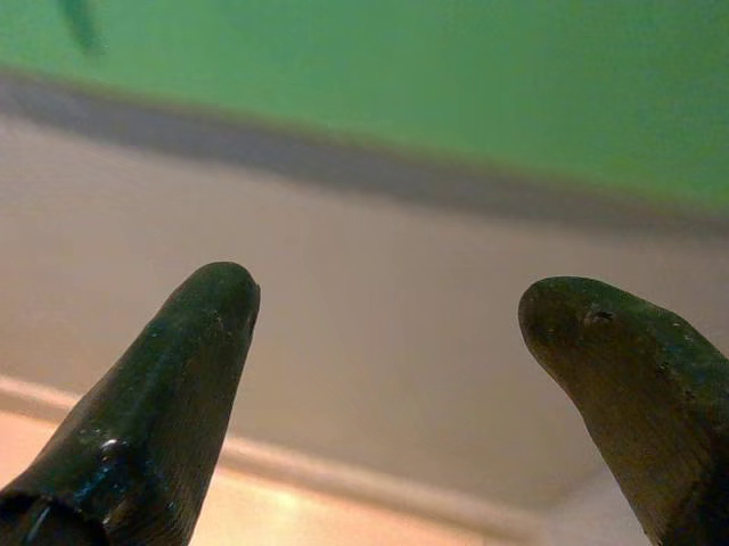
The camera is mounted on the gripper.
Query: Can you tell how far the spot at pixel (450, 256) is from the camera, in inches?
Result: 13.3 in
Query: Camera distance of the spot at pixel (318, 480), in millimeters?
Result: 710 mm
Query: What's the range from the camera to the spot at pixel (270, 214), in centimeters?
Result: 35.1 cm
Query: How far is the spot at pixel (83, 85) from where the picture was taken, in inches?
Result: 12.0 in
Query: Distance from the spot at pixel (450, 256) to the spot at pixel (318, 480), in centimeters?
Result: 52.3 cm
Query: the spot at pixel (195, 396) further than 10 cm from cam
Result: no
